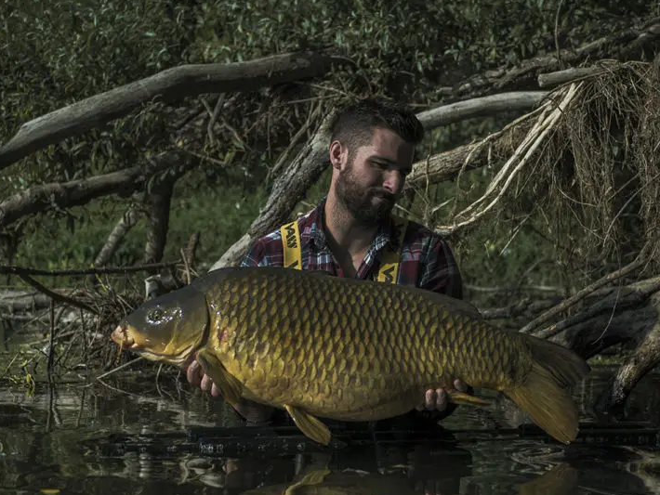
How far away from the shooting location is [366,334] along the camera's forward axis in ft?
11.6

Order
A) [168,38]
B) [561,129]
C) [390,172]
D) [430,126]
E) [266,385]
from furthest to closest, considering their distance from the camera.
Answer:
[168,38], [430,126], [561,129], [390,172], [266,385]

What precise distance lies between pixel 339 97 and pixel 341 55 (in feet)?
1.03

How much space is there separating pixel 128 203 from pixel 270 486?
5.41 metres

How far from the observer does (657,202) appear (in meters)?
5.14

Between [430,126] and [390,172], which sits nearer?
[390,172]

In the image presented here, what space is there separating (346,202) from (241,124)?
3.66 m

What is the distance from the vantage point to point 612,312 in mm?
5441

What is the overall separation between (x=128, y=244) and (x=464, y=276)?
121 inches

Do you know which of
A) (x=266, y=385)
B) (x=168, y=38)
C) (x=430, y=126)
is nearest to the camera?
(x=266, y=385)

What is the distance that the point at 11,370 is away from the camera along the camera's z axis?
6.42 metres

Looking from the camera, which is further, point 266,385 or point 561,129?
point 561,129

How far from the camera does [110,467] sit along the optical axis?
12.4ft

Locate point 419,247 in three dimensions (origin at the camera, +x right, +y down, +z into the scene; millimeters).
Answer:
(335, 0, 4345)

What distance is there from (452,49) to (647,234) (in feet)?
7.63

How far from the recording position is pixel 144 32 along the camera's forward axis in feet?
25.1

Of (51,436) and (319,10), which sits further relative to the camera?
(319,10)

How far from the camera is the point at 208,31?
309 inches

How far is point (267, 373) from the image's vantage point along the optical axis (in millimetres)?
3505

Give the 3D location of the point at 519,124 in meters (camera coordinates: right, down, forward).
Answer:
(0.93, -0.60, 5.73)

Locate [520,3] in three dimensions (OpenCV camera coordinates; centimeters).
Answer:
(116, -149, 708)

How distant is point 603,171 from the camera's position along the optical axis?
5.34 meters

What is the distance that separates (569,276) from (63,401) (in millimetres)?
2636
